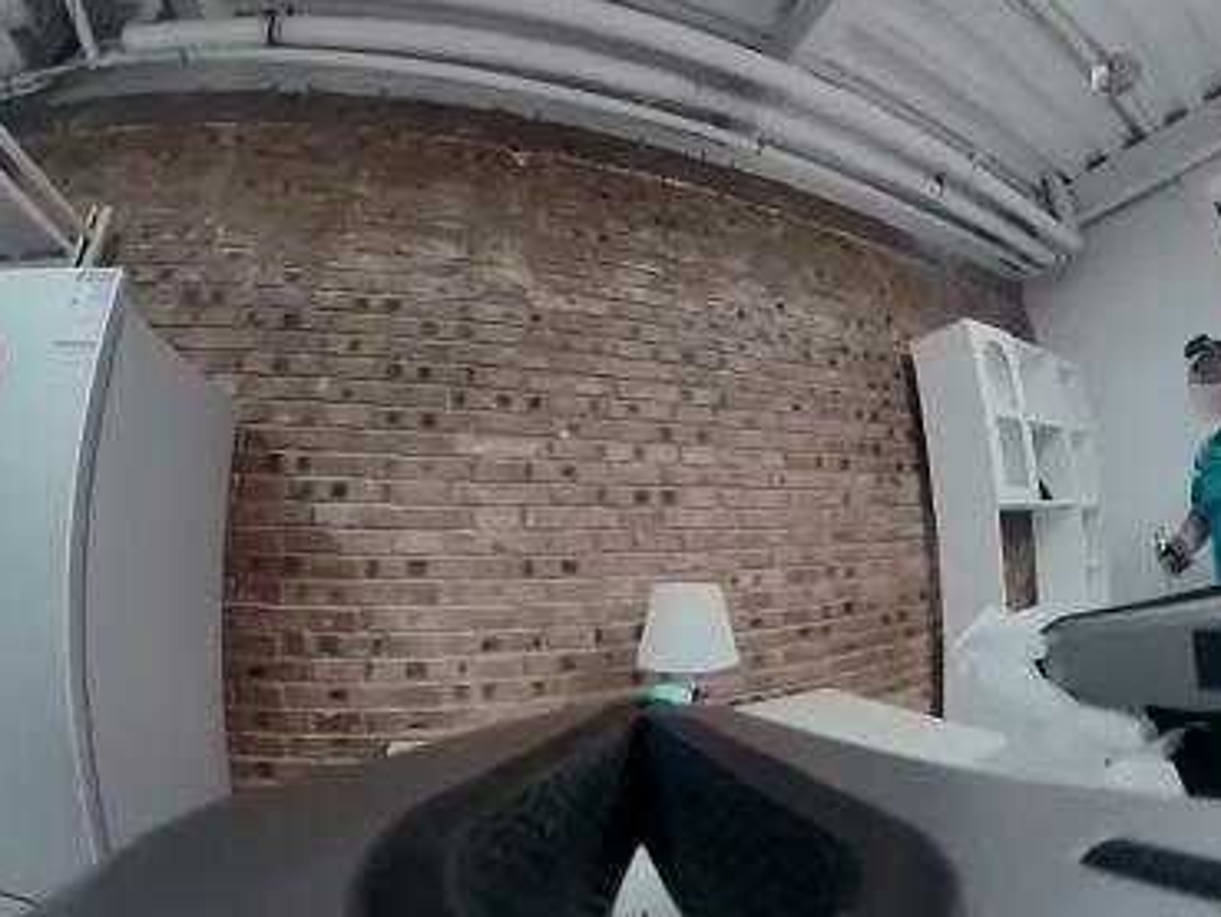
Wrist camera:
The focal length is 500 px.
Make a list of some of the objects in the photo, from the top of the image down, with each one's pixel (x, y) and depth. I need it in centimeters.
1. white bookshelf: [1007, 422], 151.0 cm
2. white table lamp: [686, 630], 94.4 cm

